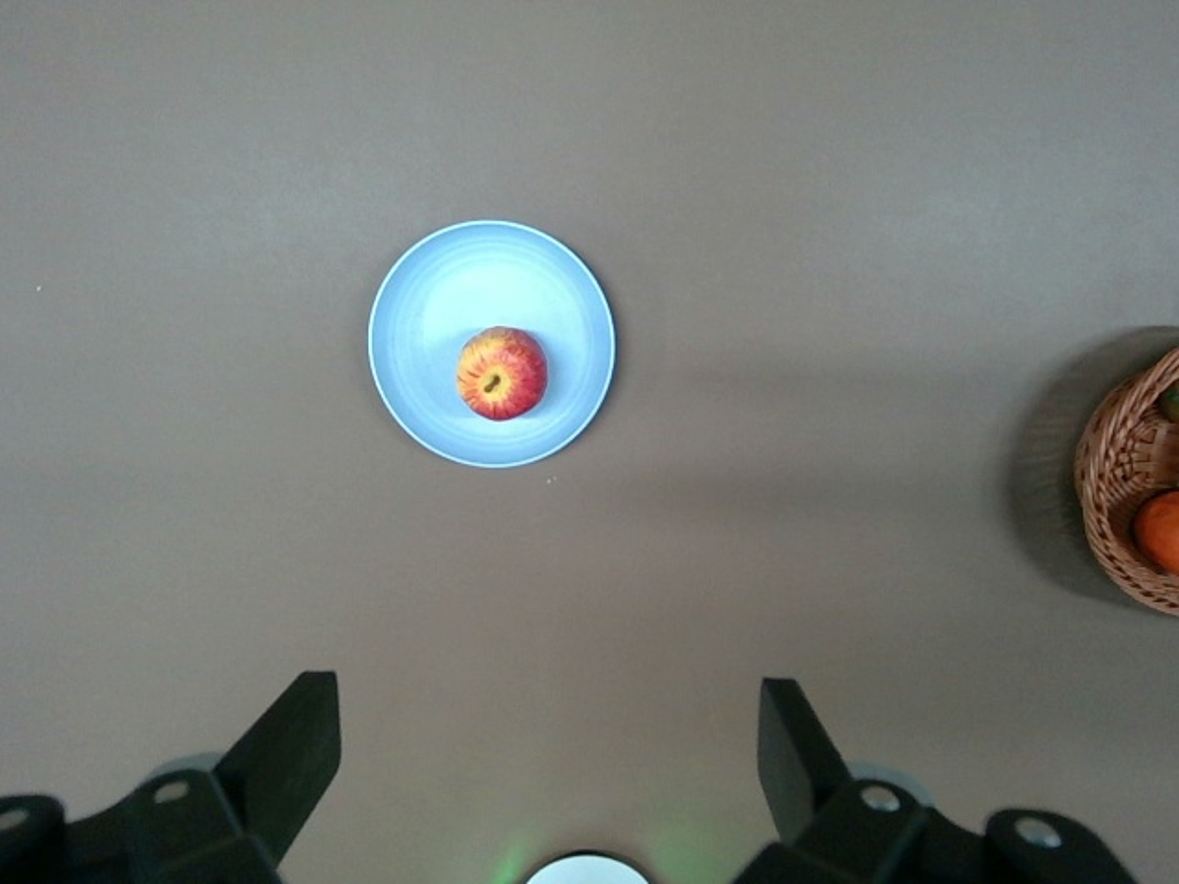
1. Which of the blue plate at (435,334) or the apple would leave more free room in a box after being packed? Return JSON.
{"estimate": "the apple"}
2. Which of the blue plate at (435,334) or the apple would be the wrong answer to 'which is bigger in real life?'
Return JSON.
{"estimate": "the apple"}
